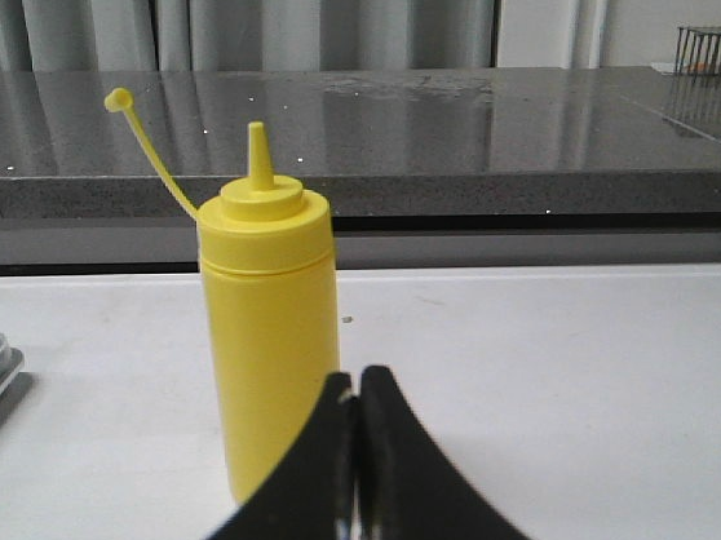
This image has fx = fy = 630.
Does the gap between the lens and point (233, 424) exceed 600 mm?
No.
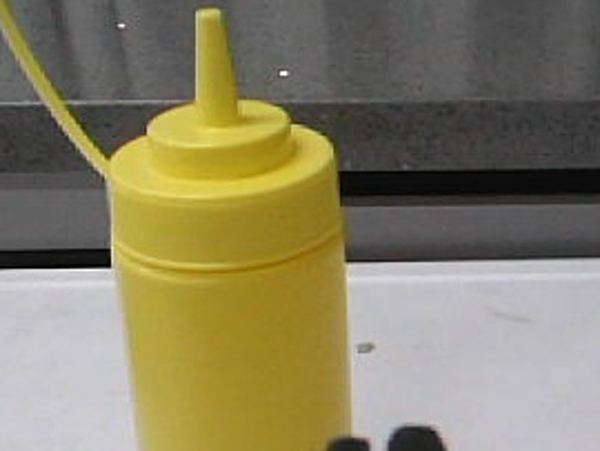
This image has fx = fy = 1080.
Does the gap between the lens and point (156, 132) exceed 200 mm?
Yes.
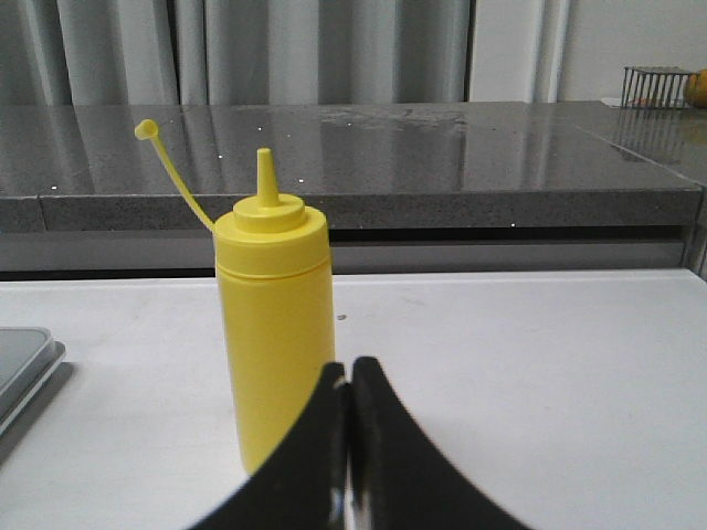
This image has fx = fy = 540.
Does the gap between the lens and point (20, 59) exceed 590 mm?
Yes.
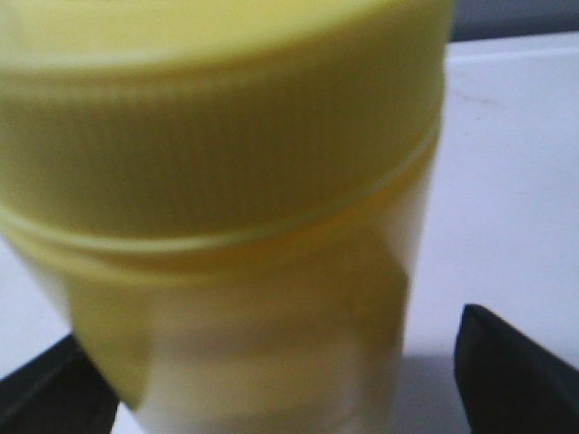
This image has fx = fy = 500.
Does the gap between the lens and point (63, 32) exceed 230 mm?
No.
